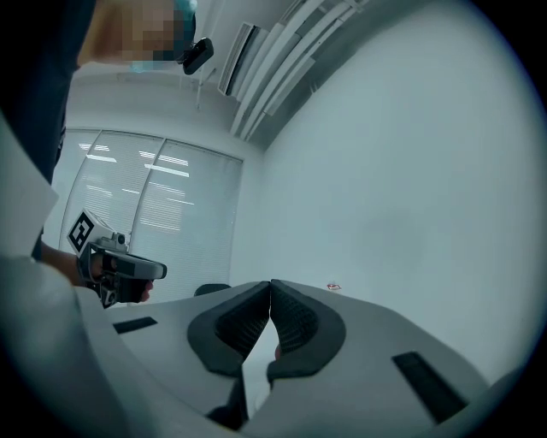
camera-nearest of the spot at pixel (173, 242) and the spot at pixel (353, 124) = The spot at pixel (353, 124).
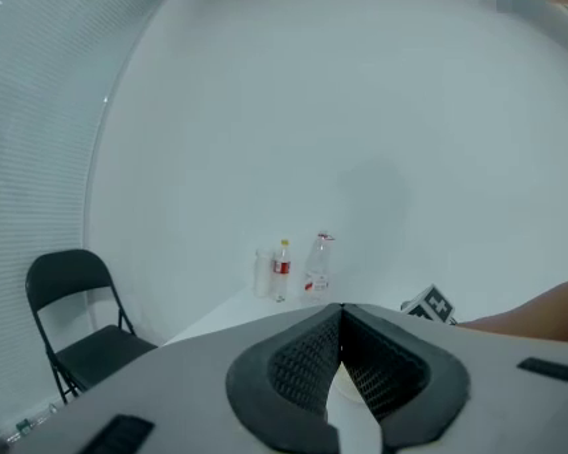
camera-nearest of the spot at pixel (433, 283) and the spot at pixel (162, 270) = The spot at pixel (433, 283).
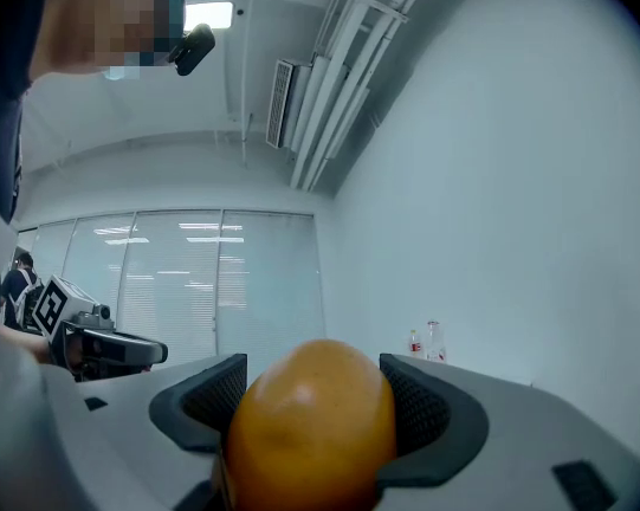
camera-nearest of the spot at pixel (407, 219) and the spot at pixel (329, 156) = The spot at pixel (407, 219).
